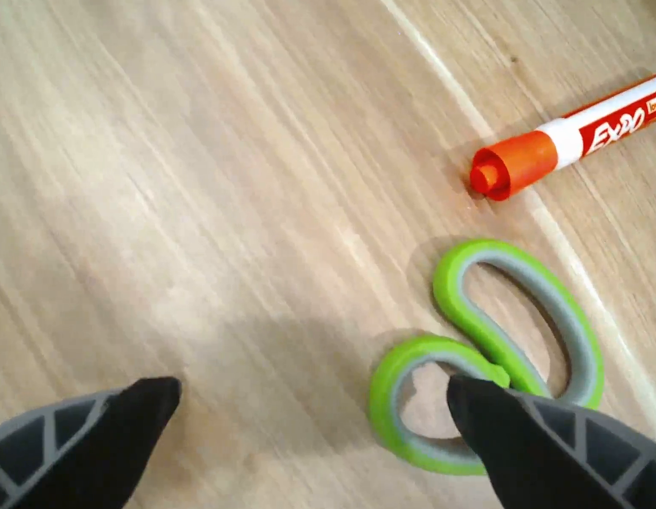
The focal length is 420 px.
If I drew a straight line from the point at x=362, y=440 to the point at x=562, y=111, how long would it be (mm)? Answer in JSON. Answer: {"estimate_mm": 144}
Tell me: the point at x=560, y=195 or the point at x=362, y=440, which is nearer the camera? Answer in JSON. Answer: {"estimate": "point at x=362, y=440"}
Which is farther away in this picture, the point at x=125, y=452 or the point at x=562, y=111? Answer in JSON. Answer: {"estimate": "point at x=562, y=111"}
